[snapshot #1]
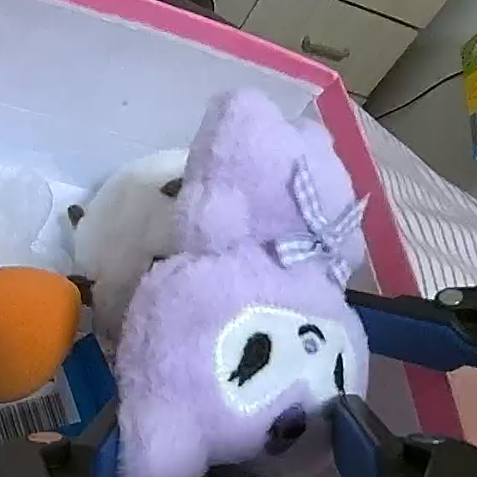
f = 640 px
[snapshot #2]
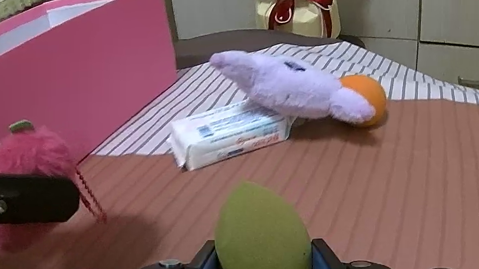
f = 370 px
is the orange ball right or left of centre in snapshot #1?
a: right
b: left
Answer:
b
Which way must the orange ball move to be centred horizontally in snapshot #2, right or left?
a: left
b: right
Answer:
a
